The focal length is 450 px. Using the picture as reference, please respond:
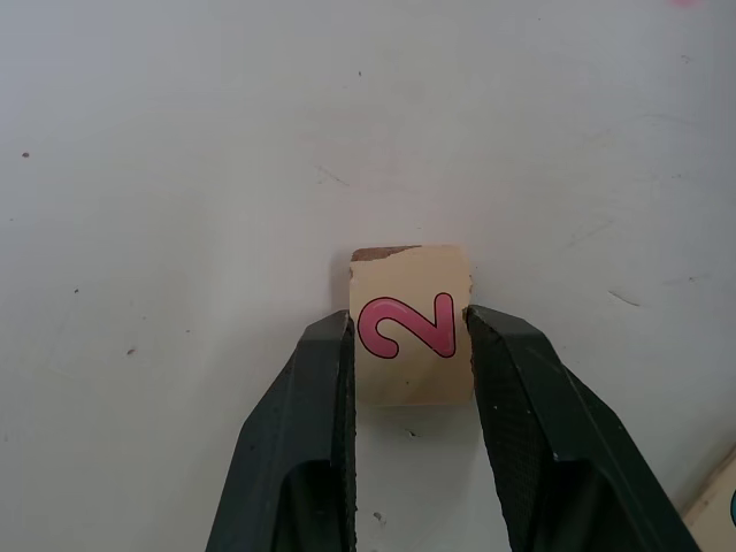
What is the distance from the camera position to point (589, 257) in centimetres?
10.6

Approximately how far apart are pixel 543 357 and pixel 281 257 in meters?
0.063

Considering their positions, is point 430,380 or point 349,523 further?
point 430,380

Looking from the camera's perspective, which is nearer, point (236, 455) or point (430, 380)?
point (236, 455)

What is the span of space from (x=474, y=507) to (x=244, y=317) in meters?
0.063

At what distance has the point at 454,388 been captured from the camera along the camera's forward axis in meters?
0.094

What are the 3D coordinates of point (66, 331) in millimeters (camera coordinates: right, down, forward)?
(-70, 13, 104)

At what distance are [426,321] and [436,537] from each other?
0.138 ft

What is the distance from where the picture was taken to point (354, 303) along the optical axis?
98mm

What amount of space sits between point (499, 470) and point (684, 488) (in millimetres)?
45

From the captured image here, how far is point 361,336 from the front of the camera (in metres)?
0.096

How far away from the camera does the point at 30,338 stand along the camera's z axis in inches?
4.08

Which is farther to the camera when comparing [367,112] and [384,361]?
[367,112]

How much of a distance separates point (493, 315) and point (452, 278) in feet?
0.039

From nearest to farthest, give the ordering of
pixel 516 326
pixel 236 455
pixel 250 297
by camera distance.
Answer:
pixel 236 455 < pixel 516 326 < pixel 250 297

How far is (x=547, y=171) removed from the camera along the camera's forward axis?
0.112 m

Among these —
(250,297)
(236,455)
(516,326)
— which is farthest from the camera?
(250,297)

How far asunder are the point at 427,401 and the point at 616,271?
5.4cm

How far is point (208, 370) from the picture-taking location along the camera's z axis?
101 millimetres

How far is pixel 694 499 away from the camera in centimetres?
9.0

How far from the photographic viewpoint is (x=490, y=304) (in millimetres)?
106

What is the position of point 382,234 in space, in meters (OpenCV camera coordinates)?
(0.003, -0.010, 0.109)

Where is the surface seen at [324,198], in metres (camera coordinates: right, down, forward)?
(-0.011, -0.019, 0.111)
